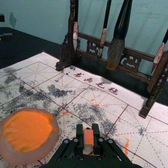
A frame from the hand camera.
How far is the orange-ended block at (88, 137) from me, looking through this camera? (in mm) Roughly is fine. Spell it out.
One hundred forty-one millimetres
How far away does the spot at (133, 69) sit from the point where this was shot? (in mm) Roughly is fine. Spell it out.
Three hundred two millimetres
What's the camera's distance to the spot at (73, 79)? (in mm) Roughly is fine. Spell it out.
Three hundred sixty-eight millimetres
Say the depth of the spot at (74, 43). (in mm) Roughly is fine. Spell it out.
Three hundred sixty-four millimetres
